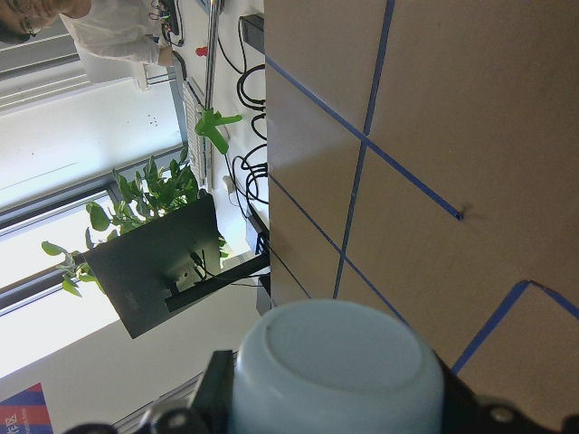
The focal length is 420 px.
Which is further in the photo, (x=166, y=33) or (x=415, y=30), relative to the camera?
(x=166, y=33)

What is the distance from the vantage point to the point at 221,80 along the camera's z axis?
102.4 cm

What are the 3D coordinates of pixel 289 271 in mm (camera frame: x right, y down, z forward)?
(-13, 134, 979)

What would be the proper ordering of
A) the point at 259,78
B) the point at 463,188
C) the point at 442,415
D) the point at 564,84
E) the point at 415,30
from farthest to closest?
the point at 259,78, the point at 463,188, the point at 415,30, the point at 564,84, the point at 442,415

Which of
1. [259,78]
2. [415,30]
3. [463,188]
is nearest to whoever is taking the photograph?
[415,30]

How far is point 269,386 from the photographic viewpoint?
108 millimetres

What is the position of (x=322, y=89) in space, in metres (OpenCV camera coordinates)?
(0.037, -0.166, 0.558)

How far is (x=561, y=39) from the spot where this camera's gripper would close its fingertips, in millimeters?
285

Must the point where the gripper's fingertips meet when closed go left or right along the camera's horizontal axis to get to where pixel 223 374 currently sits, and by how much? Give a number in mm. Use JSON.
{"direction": "left", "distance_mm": 33}

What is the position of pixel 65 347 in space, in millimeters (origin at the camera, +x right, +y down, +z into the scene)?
(-1391, 810, 2533)

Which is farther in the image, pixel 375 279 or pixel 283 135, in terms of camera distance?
pixel 283 135

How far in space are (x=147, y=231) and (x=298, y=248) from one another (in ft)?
1.213

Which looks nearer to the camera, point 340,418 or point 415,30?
point 340,418

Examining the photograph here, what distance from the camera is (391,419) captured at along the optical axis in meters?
0.102

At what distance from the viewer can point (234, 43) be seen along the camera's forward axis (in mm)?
878

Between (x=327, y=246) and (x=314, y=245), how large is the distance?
0.050 metres

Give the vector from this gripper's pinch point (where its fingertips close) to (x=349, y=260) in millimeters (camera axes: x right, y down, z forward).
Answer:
(81, 17, 535)

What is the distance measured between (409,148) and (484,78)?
0.124 meters

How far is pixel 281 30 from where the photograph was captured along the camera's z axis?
1.909ft

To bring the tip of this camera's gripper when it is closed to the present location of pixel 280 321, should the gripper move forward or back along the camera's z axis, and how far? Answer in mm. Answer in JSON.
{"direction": "back", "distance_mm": 30}

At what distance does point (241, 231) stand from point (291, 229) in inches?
23.77

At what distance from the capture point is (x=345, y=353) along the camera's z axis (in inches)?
4.67

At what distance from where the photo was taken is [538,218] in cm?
36.3

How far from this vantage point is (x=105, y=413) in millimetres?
2313

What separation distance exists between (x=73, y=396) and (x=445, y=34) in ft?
8.891

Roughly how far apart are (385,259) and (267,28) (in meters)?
0.377

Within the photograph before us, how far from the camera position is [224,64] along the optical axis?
3.166 feet
